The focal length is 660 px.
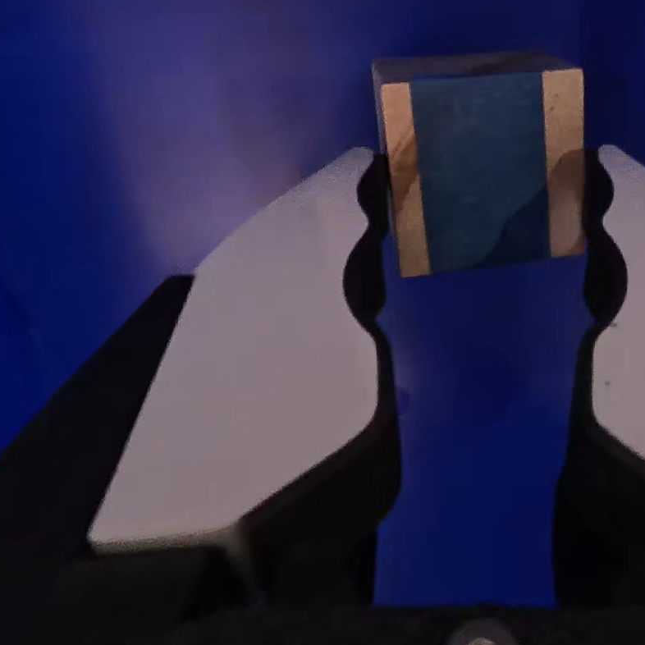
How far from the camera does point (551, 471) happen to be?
0.702 feet

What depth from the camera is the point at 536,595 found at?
239 millimetres

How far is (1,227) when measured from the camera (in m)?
0.20

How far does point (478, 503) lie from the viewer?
0.22 metres

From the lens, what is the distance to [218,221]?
190 millimetres

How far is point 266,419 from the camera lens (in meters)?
0.08

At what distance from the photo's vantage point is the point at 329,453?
0.07 metres

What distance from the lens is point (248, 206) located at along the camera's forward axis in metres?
0.19

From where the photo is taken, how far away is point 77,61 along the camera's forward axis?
17.5 cm
